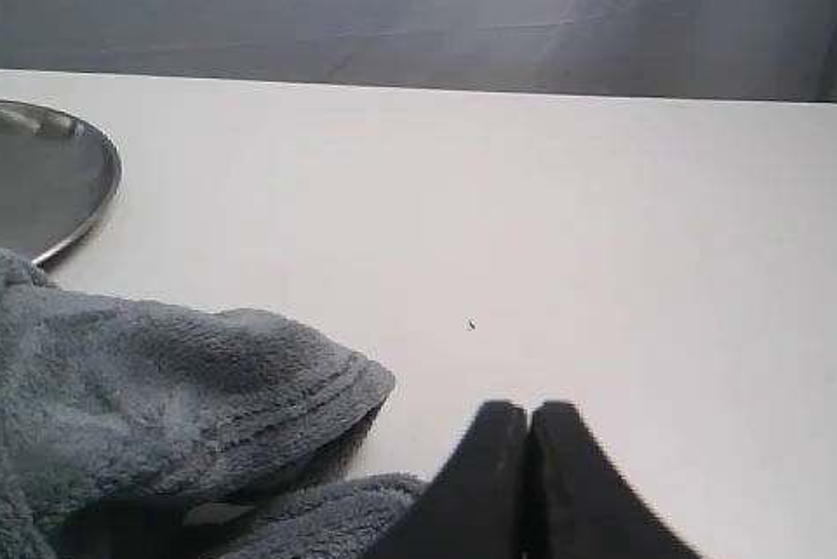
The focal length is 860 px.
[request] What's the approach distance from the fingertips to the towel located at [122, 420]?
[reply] around 9.4 cm
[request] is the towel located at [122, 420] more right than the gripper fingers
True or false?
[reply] false
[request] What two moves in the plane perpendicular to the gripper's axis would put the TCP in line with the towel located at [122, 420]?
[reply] 10.2 cm left / 4.0 cm down
